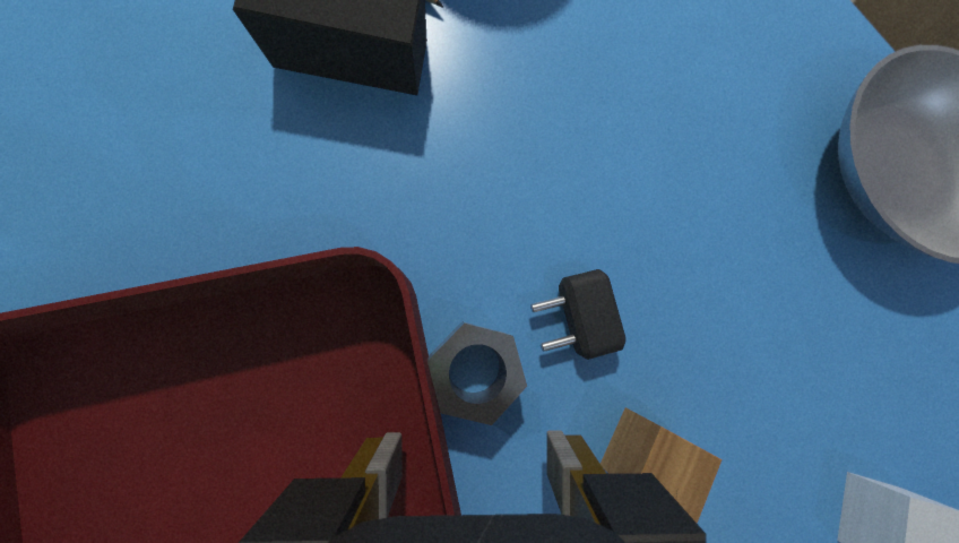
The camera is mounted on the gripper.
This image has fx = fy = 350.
- How much should the claw move across and up or down to aim at the box @ (x=342, y=39)?
- 0.056 m to the left, 0.177 m up
- Tell me how to nudge the arm so it's aiming right at the block @ (x=892, y=515).
- 0.195 m to the right, 0.035 m down
- Give the straight-line distance between the cube @ (x=662, y=459) and the tool tip.
- Approximately 0.078 m
